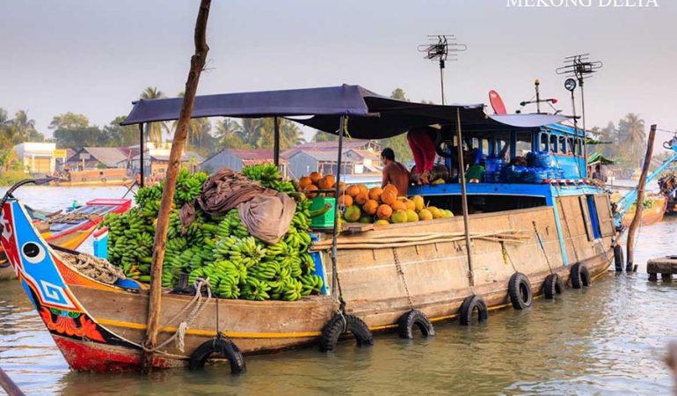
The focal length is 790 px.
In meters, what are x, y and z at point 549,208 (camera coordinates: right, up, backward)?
(3.43, -0.16, -12.75)

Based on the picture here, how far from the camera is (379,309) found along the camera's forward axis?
8914mm

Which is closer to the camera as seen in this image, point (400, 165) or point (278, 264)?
point (278, 264)

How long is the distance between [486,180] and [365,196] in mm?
4030

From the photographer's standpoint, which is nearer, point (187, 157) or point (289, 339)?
point (289, 339)

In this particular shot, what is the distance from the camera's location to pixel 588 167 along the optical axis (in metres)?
18.5

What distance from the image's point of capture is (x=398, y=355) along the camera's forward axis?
335 inches

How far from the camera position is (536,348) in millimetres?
9297

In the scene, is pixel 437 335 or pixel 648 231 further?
pixel 648 231

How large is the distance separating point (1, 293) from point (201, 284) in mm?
7891

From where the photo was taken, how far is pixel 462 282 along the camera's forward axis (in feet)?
33.9

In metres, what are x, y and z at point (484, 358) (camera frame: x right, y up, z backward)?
(1.62, -1.78, -8.73)

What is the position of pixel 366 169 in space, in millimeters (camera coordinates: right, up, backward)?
(2440, 2518, -69250)

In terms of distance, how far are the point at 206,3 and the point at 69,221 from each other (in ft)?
44.2

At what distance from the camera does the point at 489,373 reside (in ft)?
26.8

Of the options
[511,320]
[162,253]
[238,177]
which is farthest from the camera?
[511,320]

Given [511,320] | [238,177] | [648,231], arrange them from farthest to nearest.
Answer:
[648,231] > [511,320] > [238,177]

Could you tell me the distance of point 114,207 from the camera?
69.2 feet

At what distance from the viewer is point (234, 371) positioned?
24.5ft

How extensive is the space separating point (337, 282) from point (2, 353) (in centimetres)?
408

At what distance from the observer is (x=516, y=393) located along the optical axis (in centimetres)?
751

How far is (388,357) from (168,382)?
2404 mm

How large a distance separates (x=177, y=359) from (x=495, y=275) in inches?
205
